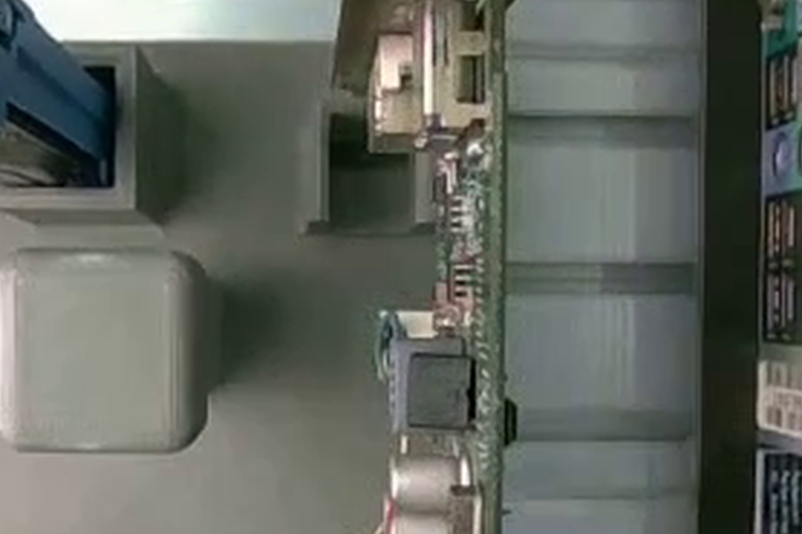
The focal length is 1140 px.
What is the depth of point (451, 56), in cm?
12.7
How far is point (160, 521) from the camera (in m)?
0.303
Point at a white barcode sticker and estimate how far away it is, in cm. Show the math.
Position in the image: (791, 394)
Edges: (791, 365), (791, 437)
Span in the image = 437 - 365 = 72 px
True span ≈ 1.7 cm
Distance from the camera = focal length × true span / span in the image = 1140 × 1.7 / 72 = 26.9 cm
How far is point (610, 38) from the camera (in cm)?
30.3
